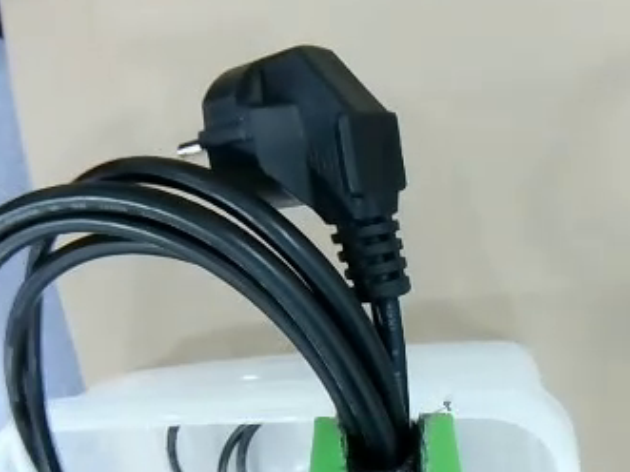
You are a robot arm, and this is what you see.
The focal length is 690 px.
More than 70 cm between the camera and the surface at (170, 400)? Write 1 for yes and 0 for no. 0
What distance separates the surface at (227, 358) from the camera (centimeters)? 43.9
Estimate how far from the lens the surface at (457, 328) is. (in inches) 15.2
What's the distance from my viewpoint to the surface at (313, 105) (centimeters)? 14.1
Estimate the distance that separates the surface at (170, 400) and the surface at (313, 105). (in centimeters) 22.6
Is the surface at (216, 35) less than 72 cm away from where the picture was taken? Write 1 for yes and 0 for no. 1
